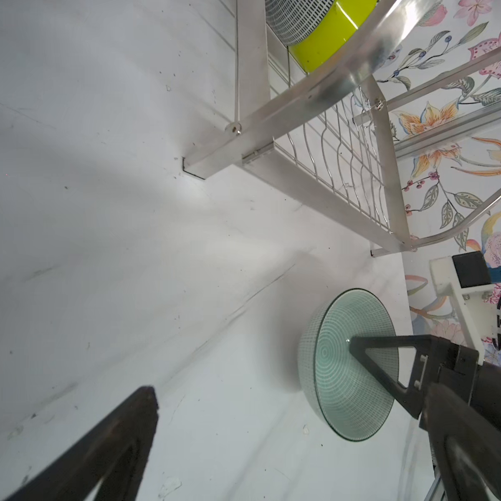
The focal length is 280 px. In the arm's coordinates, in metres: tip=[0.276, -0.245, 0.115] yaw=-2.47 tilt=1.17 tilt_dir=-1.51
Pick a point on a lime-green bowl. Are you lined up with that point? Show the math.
Lime-green bowl: pixel (329, 39)
Where the gripper would land, going straight down: (130, 393)
Offset right in the picture: about 0.088 m
Offset up in the picture: about 0.292 m
Picture right, in the arm's axes = (cos(yaw), sin(yaw)) = (cos(-2.47), sin(-2.47)) = (-0.783, -0.622)
Picture up, in the arm's axes = (-sin(yaw), cos(yaw)) = (0.622, -0.783)
Move = offset right * picture right + offset up * picture up = 0.088 * (-0.783, -0.622) + 0.292 * (0.622, -0.783) = (0.113, -0.283) m
Target = tip + move = (0.276, -0.245) + (0.113, -0.283) = (0.389, -0.528) m
Distance to move = sqrt(0.113^2 + (-0.283)^2) = 0.305 m
Lined up (within 0.02 m)? 0.305 >= 0.02, so no
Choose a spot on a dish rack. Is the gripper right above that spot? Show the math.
Dish rack: pixel (287, 113)
Where the gripper would land, going straight down: (130, 393)
Offset right in the picture: about 0.012 m
Offset up in the picture: about 0.137 m
Picture right, in the arm's axes = (cos(yaw), sin(yaw)) = (cos(-2.47), sin(-2.47)) = (-0.783, -0.622)
Picture up, in the arm's axes = (-sin(yaw), cos(yaw)) = (0.622, -0.783)
Move = offset right * picture right + offset up * picture up = 0.012 * (-0.783, -0.622) + 0.137 * (0.622, -0.783) = (0.076, -0.115) m
Target = tip + move = (0.276, -0.245) + (0.076, -0.115) = (0.352, -0.360) m
Distance to move = sqrt(0.076^2 + (-0.115)^2) = 0.138 m
Lined up (within 0.02 m)? 0.138 >= 0.02, so no
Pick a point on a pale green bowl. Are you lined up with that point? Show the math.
Pale green bowl: pixel (347, 364)
Where the gripper would land, going straight down: (130, 393)
Offset right in the picture: about 0.197 m
Offset up in the picture: about 0.013 m
Picture right, in the arm's axes = (cos(yaw), sin(yaw)) = (cos(-2.47), sin(-2.47)) = (-0.783, -0.622)
Picture up, in the arm's axes = (-sin(yaw), cos(yaw)) = (0.622, -0.783)
Move = offset right * picture right + offset up * picture up = 0.197 * (-0.783, -0.622) + 0.013 * (0.622, -0.783) = (-0.146, -0.133) m
Target = tip + move = (0.276, -0.245) + (-0.146, -0.133) = (0.130, -0.378) m
Distance to move = sqrt((-0.146)^2 + (-0.133)^2) = 0.197 m
Lined up (within 0.02 m)? 0.197 >= 0.02, so no
